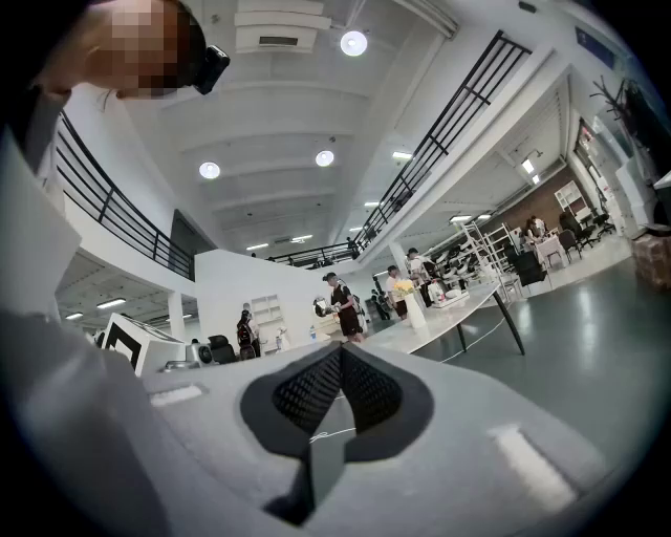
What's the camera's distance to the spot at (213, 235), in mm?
5511 millimeters, roughly.

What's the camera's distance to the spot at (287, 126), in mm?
3810 millimeters, roughly.

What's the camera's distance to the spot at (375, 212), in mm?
5737 millimeters, roughly.

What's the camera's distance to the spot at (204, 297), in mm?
3514 millimeters, roughly.

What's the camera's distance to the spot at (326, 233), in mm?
9882 millimeters, roughly.

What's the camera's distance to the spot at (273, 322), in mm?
3764 millimeters, roughly.

